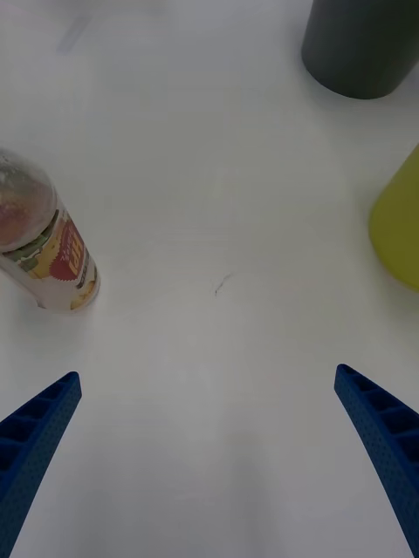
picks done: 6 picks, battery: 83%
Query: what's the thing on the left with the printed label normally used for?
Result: It's normally used to hold a food or drink product, such as a sauce or condiment.
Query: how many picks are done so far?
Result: 6 picks are done.
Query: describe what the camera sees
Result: Two blue gripper fingers reach over a white surface with a labelled bottle on the left, a dark grey object at top right and a yellow-green object on the right edge.
Query: I'd like to know the distance between the surface at 74,129 and the label at 64,259. Report lengths in centimeters.
Result: 23.1
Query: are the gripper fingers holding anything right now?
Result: No, there's nothing between the fingers.
